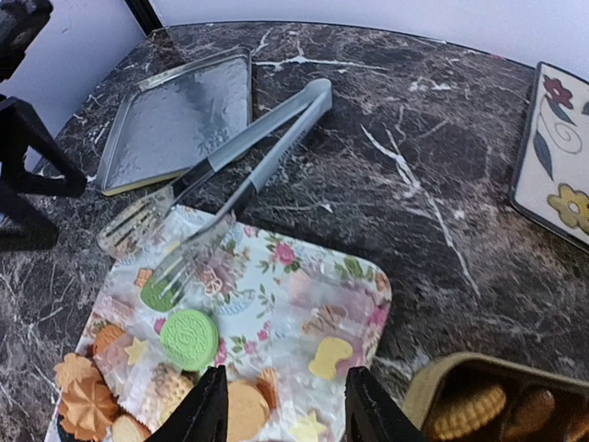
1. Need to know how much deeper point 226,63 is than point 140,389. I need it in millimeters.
168 millimeters.
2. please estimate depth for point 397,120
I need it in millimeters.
258 millimeters.
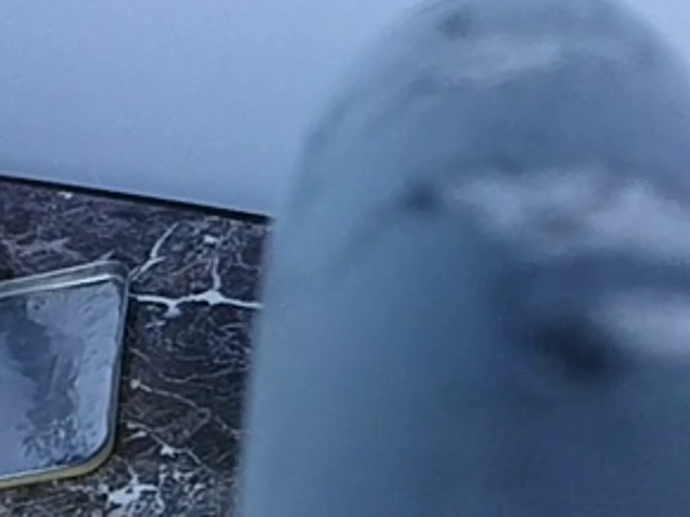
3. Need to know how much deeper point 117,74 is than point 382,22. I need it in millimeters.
120 millimeters.
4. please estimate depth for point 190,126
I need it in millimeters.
614 millimeters.
